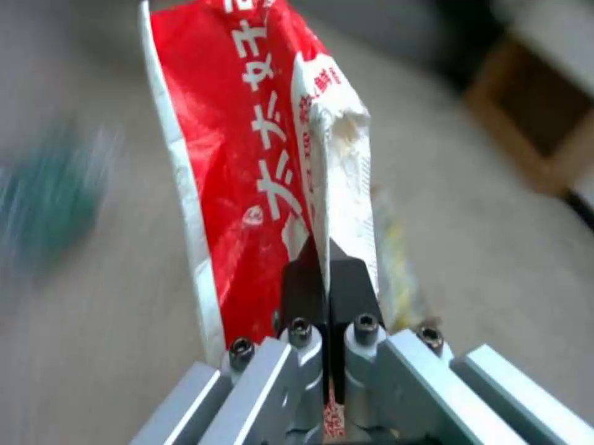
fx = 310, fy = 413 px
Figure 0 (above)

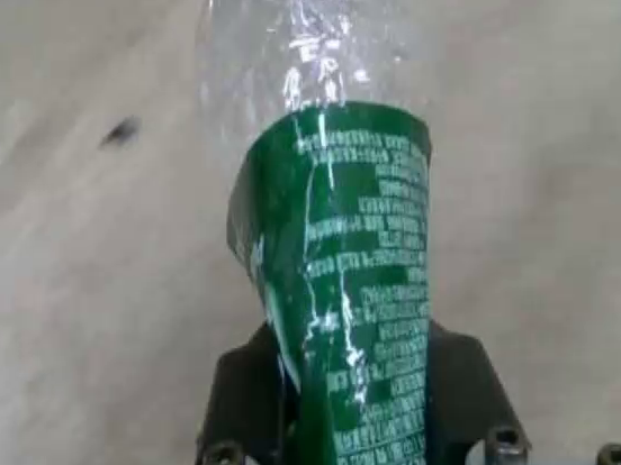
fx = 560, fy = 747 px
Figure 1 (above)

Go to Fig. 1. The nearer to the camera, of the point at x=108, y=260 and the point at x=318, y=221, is the point at x=318, y=221.
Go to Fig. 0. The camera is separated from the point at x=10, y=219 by 22.8cm.
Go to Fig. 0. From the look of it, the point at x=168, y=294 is 25.7cm from the camera.
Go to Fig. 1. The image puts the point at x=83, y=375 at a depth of 19.8cm.
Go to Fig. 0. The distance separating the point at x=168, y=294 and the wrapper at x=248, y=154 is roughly 15.0cm.
